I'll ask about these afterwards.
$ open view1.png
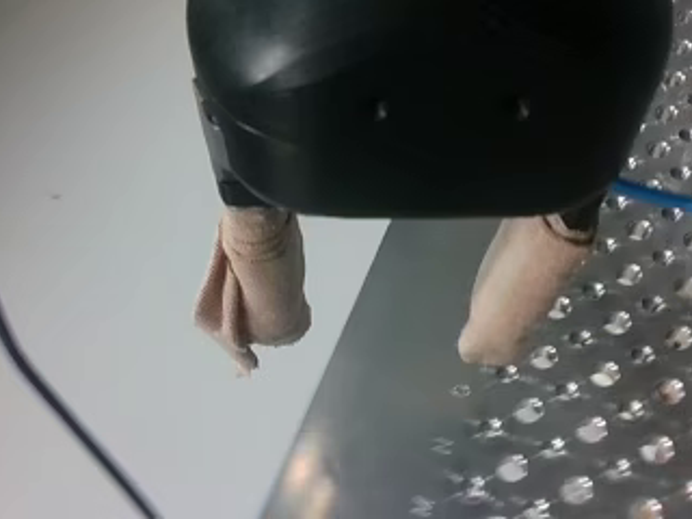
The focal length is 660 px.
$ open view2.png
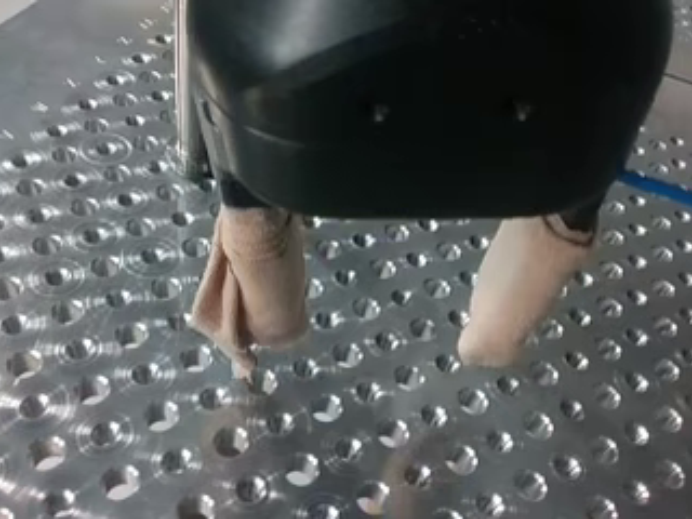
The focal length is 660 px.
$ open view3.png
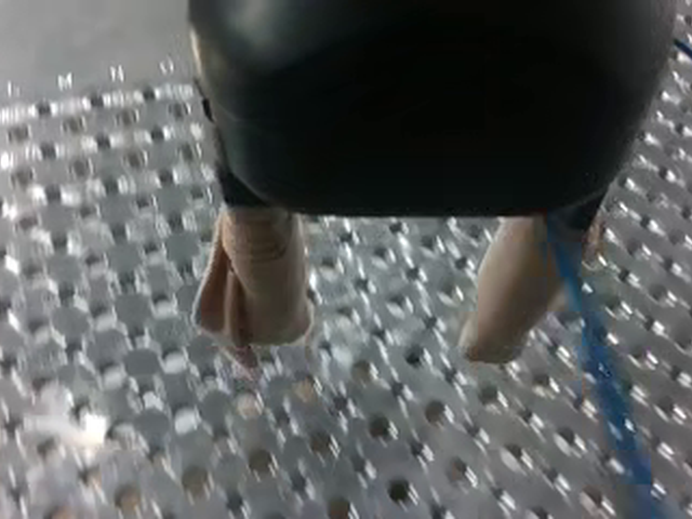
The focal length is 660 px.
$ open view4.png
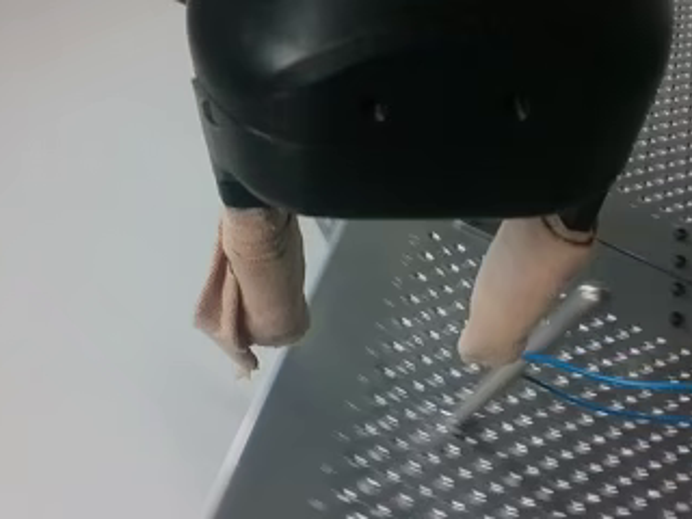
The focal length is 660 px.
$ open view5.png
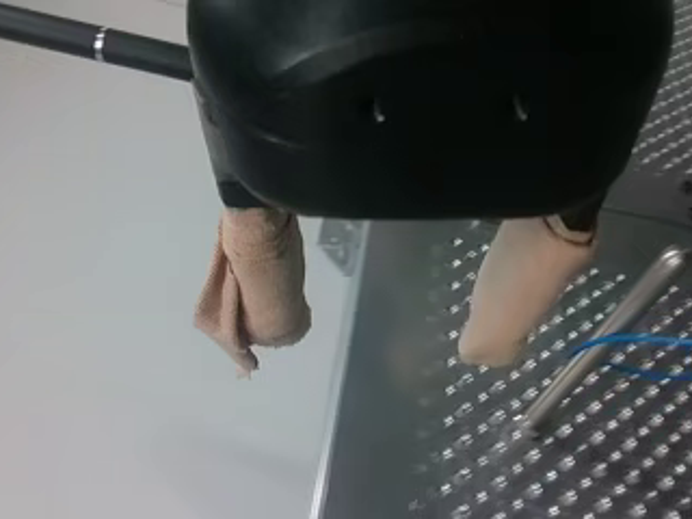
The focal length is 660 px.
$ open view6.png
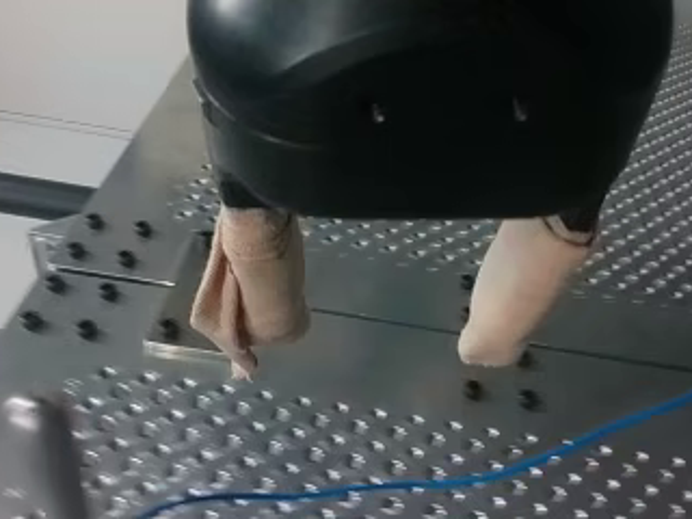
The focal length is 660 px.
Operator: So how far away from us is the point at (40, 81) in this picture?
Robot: 1.583 metres
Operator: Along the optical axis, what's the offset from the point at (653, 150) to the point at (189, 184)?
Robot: -0.140 metres
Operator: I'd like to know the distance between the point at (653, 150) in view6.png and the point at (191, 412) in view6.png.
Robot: 0.492 metres
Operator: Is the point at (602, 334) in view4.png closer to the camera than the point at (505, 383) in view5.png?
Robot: No
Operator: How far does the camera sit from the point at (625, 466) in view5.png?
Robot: 0.376 metres
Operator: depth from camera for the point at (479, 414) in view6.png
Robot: 0.347 metres
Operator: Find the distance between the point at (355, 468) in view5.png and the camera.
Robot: 0.348 metres
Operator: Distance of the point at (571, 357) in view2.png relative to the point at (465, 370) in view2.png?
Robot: 0.040 metres
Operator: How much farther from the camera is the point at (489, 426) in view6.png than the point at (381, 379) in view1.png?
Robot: 0.110 metres
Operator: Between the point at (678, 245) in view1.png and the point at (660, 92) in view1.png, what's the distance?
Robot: 0.077 metres
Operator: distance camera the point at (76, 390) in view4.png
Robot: 0.352 metres
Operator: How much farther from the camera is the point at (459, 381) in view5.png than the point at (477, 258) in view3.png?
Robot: 0.145 metres
